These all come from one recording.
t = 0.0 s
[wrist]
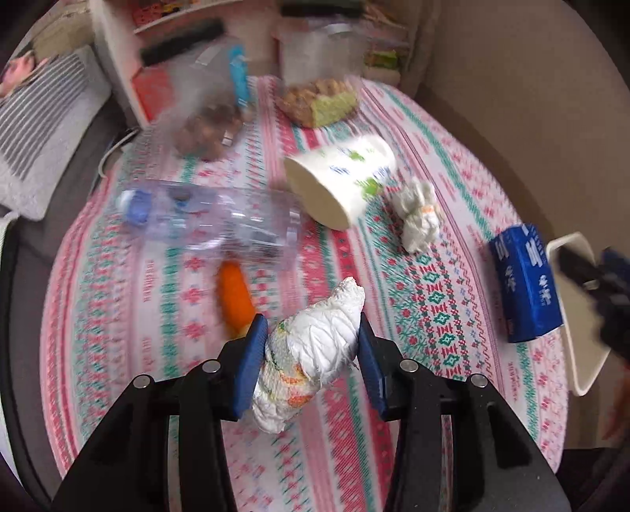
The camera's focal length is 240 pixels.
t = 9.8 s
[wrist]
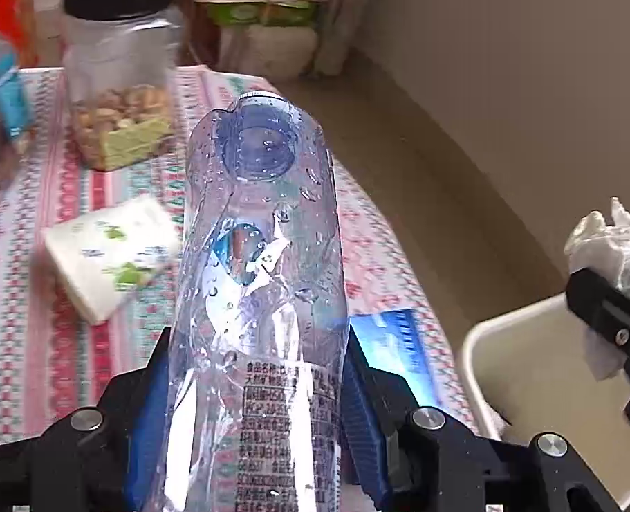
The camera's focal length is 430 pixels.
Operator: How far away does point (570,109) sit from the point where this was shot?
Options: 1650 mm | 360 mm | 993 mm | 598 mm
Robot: 598 mm
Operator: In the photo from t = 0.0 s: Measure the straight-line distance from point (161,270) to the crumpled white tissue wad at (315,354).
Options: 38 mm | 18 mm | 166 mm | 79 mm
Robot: 166 mm
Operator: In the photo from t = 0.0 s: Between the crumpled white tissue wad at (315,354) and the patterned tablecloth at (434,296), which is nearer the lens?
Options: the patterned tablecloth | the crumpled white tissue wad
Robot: the crumpled white tissue wad
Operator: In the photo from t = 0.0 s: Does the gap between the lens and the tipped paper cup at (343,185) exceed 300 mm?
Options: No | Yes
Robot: No
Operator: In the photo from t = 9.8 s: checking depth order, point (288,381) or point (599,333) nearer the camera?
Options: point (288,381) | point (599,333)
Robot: point (288,381)
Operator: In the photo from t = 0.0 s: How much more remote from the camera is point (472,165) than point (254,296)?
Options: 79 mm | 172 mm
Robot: 79 mm
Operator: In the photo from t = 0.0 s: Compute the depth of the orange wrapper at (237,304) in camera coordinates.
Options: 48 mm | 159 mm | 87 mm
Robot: 159 mm
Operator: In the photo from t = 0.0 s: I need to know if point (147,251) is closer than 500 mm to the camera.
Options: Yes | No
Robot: Yes
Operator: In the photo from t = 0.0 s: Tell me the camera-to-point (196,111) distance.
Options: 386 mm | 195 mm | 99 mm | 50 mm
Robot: 195 mm
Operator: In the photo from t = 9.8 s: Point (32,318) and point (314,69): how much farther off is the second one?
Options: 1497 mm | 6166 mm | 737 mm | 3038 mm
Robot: 737 mm
